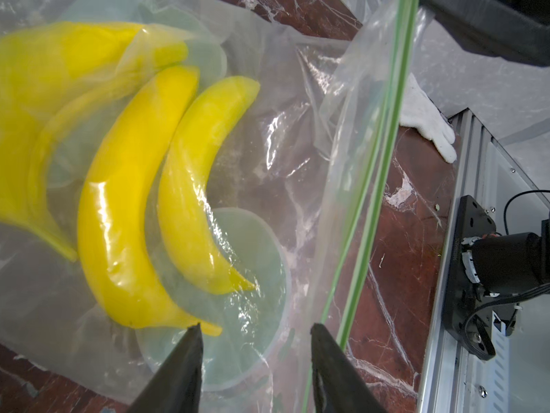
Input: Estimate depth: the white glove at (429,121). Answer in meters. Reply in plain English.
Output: The white glove at (429,121) lies at roughly 0.354 metres from the camera.
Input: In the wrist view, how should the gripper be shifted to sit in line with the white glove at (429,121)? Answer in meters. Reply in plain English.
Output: The horizontal and vertical correction to target the white glove at (429,121) is 0.263 metres right and 0.035 metres up.
